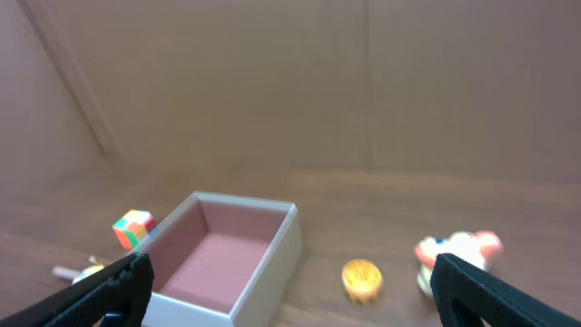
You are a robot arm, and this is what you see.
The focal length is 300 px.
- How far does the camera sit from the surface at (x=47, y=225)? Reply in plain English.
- Roughly 673 millimeters.
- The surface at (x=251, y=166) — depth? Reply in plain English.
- 784 millimeters, roughly.
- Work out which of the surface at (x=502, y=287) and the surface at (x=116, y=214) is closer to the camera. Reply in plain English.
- The closer one is the surface at (x=502, y=287).
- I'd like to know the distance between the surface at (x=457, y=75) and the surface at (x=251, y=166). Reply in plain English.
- About 506 millimeters apart.
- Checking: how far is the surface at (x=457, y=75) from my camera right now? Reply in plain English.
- That's 522 millimeters.
